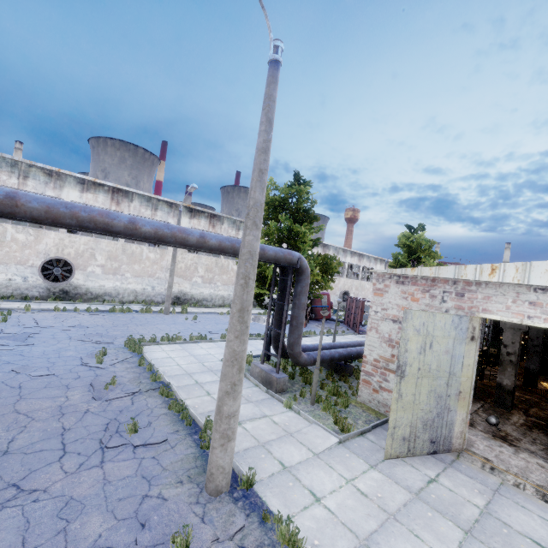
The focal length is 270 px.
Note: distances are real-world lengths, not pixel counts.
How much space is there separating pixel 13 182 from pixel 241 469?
2470 centimetres

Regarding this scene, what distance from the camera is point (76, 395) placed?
8.22 meters

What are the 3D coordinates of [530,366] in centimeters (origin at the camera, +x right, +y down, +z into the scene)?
(1427, 512, 1525)

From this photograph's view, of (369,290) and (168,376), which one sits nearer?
(168,376)

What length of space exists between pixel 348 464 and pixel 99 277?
2364cm

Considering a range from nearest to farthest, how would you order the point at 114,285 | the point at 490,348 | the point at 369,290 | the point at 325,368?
the point at 325,368 < the point at 490,348 < the point at 114,285 < the point at 369,290

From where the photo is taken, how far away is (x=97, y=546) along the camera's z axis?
4082 mm

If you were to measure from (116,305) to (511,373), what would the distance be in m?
26.2

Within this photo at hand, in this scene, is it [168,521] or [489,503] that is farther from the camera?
[489,503]

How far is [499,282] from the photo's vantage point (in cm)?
748

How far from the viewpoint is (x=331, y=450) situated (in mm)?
7195

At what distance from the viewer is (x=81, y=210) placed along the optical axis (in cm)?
620

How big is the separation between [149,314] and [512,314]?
2145 cm

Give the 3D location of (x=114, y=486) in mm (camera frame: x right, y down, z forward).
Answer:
(-3014, 4016, 5172)

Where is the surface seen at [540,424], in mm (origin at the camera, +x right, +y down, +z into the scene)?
(10175, 5733, 10453)

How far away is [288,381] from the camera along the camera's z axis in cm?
1052

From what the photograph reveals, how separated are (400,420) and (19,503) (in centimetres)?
789

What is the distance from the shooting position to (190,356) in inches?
512

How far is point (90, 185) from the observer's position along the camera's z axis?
72.7ft

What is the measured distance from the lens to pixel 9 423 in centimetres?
655

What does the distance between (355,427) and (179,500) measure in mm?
5551

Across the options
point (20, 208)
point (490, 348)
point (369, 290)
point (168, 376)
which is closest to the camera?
point (20, 208)

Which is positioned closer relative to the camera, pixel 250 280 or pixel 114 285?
pixel 250 280
